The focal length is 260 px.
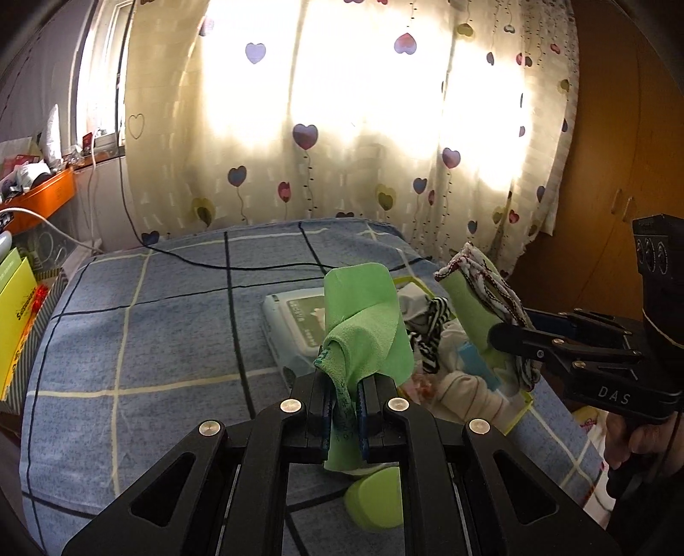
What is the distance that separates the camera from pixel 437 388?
0.858 ft

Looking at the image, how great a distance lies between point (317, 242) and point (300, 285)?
0.489 ft

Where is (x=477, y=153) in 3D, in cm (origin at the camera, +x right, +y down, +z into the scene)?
(42.3, -41.0, 65.3)

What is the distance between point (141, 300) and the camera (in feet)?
1.085

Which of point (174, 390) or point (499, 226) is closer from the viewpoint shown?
point (174, 390)

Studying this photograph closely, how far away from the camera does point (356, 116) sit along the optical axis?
526mm

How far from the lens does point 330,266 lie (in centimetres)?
46.7

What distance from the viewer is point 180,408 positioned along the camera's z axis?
22.2 centimetres

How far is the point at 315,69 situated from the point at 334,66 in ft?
0.149

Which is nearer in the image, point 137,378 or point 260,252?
point 137,378

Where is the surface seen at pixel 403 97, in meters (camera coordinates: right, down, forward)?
(0.160, -0.476, 0.522)

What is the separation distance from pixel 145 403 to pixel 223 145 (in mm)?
476

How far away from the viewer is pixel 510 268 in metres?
0.883

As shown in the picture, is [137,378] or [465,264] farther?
[137,378]

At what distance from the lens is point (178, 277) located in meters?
0.389

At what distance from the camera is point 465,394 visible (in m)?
0.236

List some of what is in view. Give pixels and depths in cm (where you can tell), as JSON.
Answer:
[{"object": "green lid", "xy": [376, 501], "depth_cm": 14.1}, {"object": "black cable", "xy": [192, 262]}, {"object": "blue checked bed", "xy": [150, 342], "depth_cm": 27.6}, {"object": "wipes pack", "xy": [295, 325], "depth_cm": 26.2}, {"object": "bright green microfibre cloth", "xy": [368, 329], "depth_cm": 11.0}]

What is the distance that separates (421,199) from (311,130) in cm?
34.2
